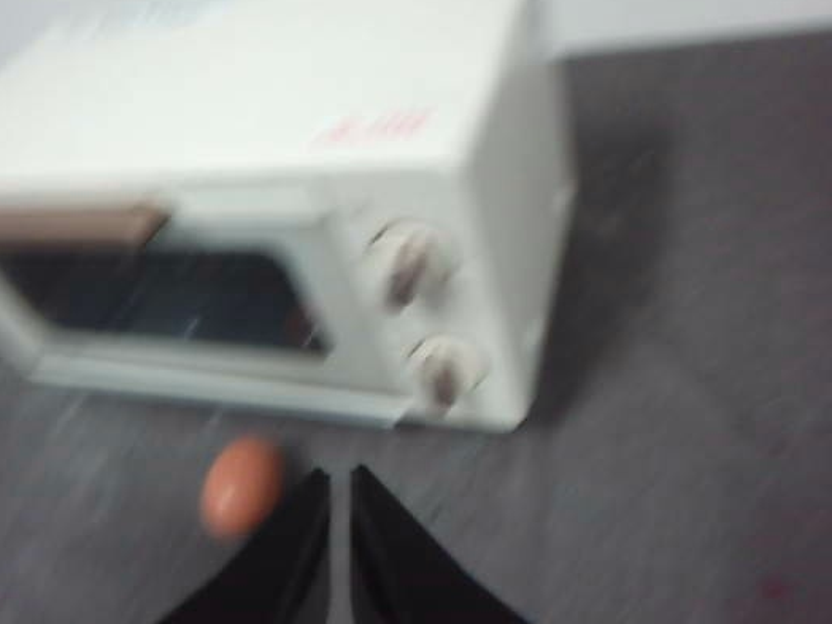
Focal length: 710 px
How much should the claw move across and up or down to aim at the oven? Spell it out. Left: four centimetres and up: one centimetre
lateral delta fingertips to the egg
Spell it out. Left: five centimetres
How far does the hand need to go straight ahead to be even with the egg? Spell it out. Twenty-three centimetres
